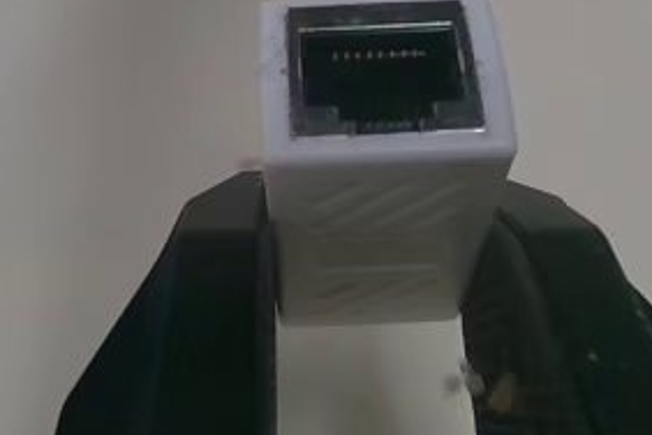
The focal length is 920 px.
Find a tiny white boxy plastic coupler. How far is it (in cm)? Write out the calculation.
Pixel: (382, 151)
Edge pixels: (263, 165), (517, 151)
Apparent size = √((517 − 263)² + (165 − 151)²) = 254 px
True size ≈ 2.1 cm
Distance from the camera = focal length × true size ÷ apparent size = 920 × 2.1 ÷ 254 = 7.6 cm
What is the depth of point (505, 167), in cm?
7.6
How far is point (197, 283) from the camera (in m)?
0.075
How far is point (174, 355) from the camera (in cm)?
6.8
